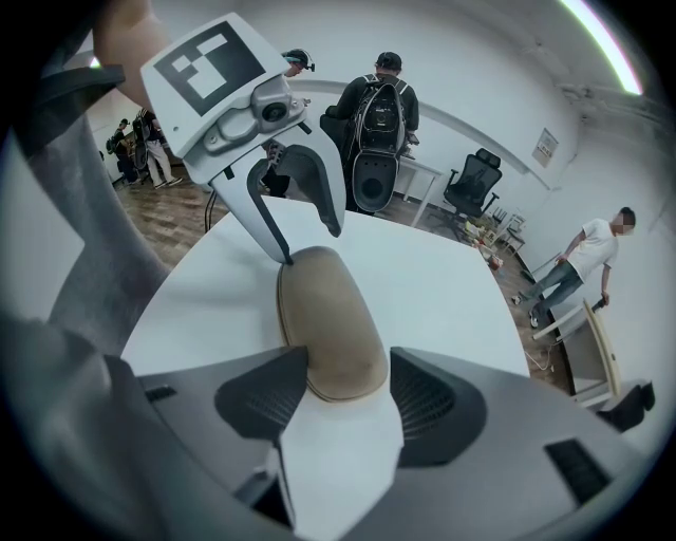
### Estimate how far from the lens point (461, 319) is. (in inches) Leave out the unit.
8.9

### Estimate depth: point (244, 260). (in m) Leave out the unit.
0.225

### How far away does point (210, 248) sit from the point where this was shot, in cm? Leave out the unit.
22.4

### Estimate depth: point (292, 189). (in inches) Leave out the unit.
81.2

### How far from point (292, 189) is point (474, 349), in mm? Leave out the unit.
2429

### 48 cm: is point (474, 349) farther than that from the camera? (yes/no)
no

